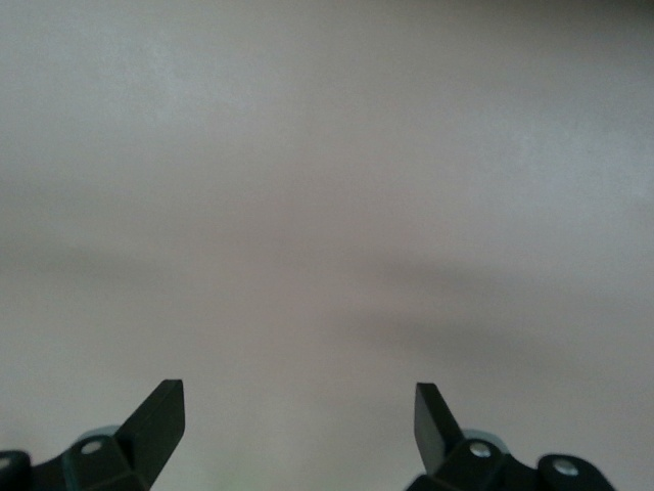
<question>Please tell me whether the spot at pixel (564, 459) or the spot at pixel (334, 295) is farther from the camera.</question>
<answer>The spot at pixel (334, 295).</answer>
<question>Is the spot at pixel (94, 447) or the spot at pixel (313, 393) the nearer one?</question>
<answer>The spot at pixel (94, 447).</answer>
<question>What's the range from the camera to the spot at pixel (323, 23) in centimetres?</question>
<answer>Approx. 48.5 centimeters.</answer>
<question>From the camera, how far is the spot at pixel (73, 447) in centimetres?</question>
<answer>Approx. 10.5 centimeters.</answer>
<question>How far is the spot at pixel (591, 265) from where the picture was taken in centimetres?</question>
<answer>Approx. 55.9 centimeters.</answer>
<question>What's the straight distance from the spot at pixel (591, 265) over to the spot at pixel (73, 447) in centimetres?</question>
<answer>Approx. 63.4 centimeters.</answer>
